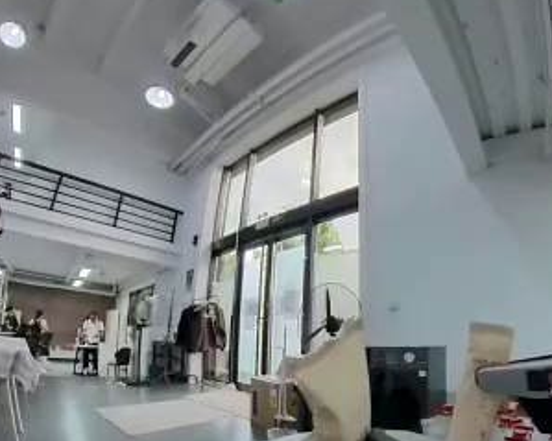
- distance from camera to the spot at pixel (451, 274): 1983 mm
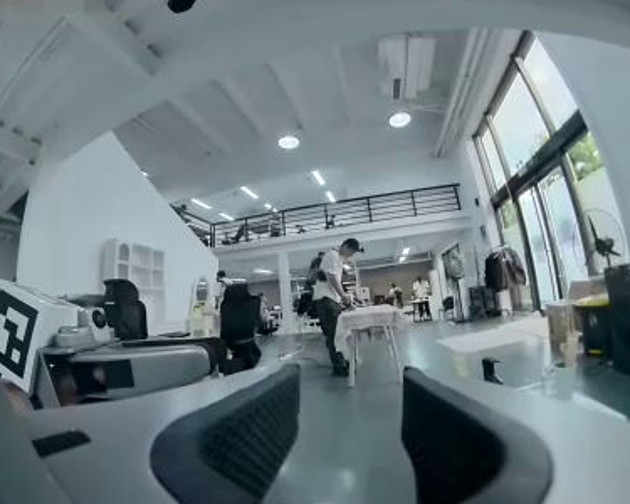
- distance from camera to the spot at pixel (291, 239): 7156 mm
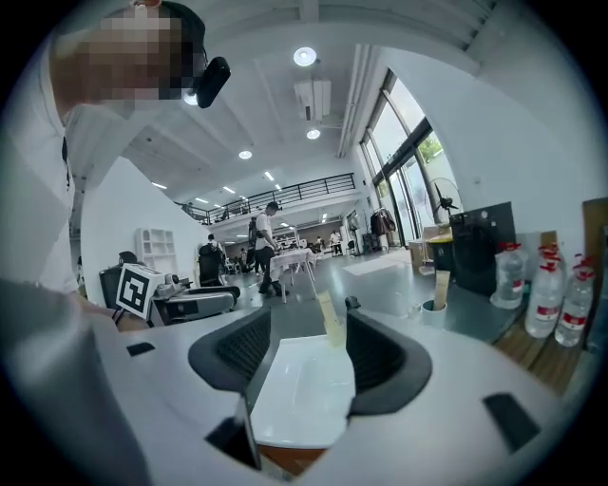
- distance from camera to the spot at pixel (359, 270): 3186 mm
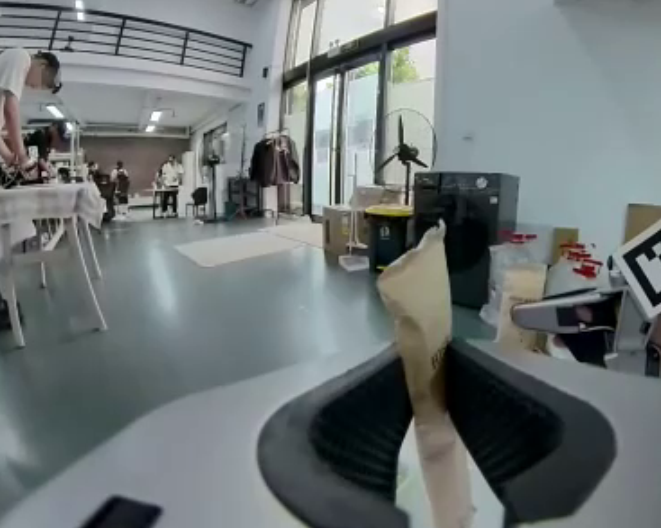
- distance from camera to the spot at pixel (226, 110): 6187 mm
